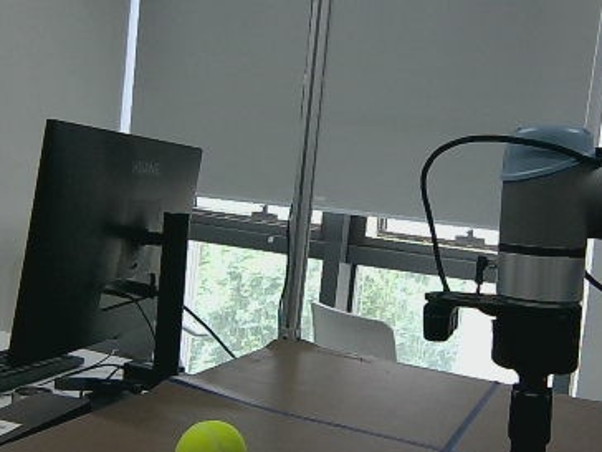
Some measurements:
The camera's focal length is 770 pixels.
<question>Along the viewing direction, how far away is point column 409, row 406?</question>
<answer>1.10 m</answer>
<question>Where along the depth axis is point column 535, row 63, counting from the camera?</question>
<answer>2.42 m</answer>
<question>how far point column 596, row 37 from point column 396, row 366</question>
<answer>1.52 m</answer>
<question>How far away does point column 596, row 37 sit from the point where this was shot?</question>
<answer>2.34 m</answer>
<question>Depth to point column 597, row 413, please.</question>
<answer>1.16 m</answer>
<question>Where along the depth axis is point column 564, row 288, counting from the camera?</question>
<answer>0.64 m</answer>
